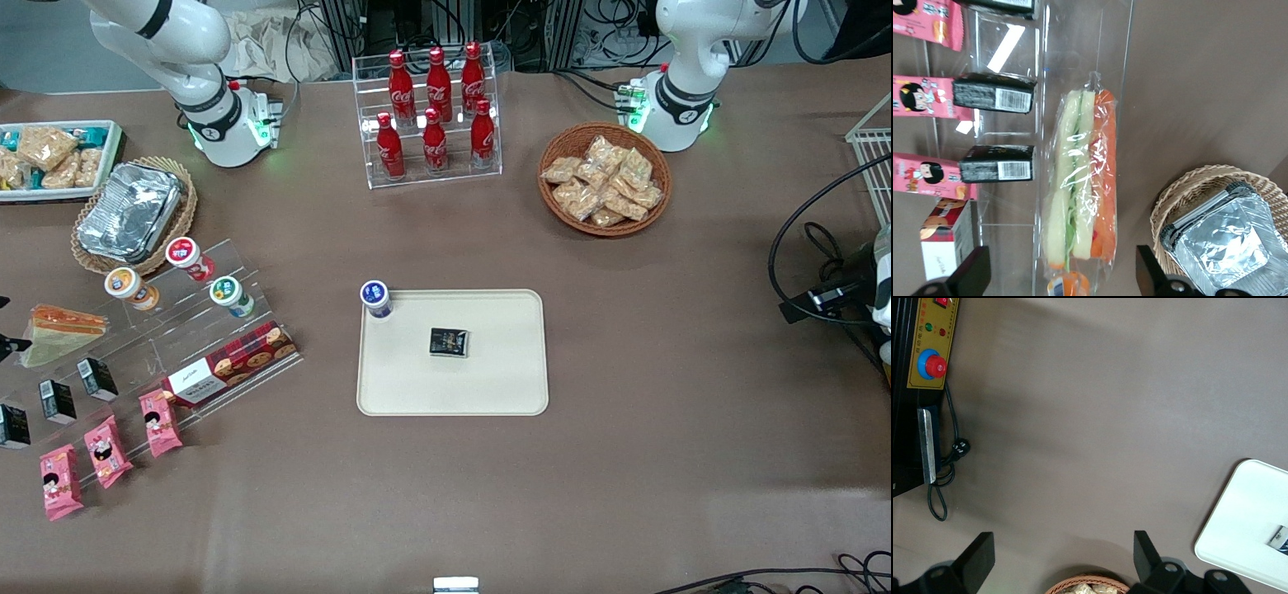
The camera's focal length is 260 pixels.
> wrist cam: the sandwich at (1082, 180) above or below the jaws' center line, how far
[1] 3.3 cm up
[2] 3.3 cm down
1
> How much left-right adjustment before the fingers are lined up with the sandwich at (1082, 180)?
1.0 cm to the right
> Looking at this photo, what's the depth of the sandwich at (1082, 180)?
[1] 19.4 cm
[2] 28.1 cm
1
